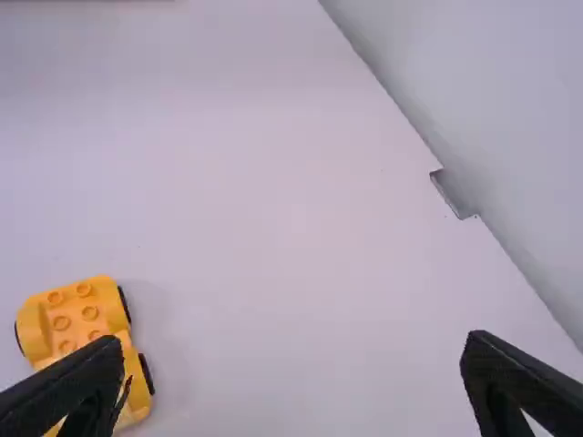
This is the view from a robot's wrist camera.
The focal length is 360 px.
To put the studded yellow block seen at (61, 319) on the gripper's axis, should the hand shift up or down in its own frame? Down
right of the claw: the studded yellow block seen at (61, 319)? No
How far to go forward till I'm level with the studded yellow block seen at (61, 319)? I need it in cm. Approximately 9.7 cm
